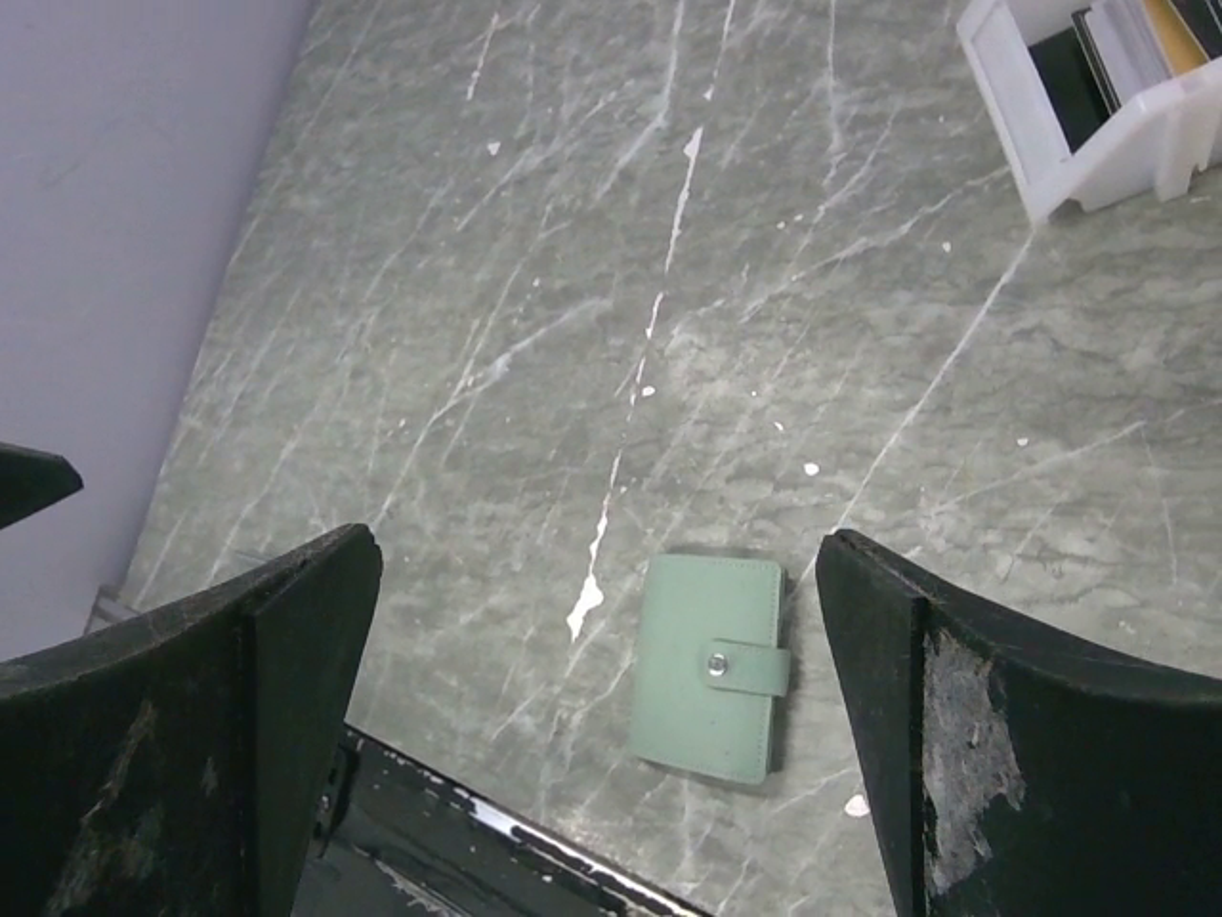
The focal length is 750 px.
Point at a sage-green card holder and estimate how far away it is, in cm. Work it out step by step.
Position in the image: (711, 673)
Endpoints: (701, 772), (723, 558)
Size in the image = sqrt((723 - 701)^2 + (772 - 558)^2) = 215 px
Actual size: about 10.4 cm
Distance = focal length * actual size / size in the image = 750 * 10.4 / 215 = 36.3 cm
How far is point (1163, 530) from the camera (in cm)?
30.4
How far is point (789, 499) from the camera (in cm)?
38.9
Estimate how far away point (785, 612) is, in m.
0.38
